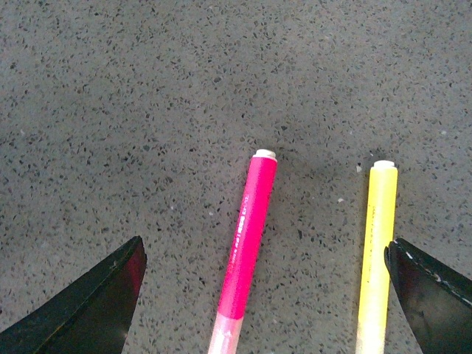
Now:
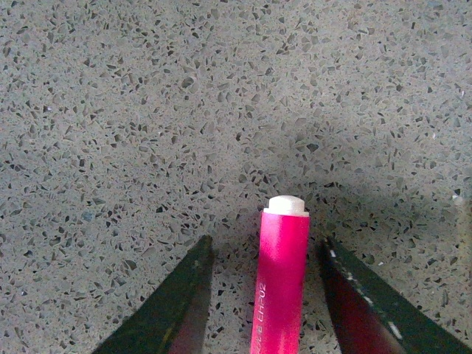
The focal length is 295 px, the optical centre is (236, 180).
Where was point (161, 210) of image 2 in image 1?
[192, 149]
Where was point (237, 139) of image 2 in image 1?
[243, 115]
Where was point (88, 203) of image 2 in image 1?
[148, 139]
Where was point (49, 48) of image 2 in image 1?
[136, 45]
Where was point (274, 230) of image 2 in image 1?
[258, 164]
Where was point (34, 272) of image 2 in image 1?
[108, 176]
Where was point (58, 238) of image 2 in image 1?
[126, 158]
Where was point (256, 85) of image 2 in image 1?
[257, 87]
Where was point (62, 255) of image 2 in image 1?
[127, 168]
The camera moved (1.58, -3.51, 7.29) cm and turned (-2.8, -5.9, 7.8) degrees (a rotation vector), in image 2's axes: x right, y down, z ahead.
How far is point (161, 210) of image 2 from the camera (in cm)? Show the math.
In image 1: (192, 149)
Lens distortion: small
Corrected for the turn = (192, 149) rotated by (2.8, 5.9, -7.8) degrees = (218, 139)
Shift in y = 139 − 210 = -71 px
Pixels from centre = 139 − 180 = -41 px
Depth = (focal length × move down − pixels from centre × move ahead) / shift = (295 × (-3.51) − (-41) × 7.29) / (-71) = (-1035.45 − (-298.89)) / (-71) = -736.56 / (-71) = 10.4 cm
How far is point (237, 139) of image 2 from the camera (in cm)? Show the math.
In image 1: (243, 115)
Lens distortion: small
Corrected for the turn = (243, 115) rotated by (2.8, 5.9, -7.8) degrees = (264, 97)
Shift in y = 97 − 139 = -42 px
Pixels from centre = 97 − 180 = -83 px
Depth = (focal length × move down − pixels from centre × move ahead) / shift = (295 × (-3.51) − (-83) × 7.29) / (-42) = (-1035.45 − (-605.07)) / (-42) = -430.38 / (-42) = 10.2 cm
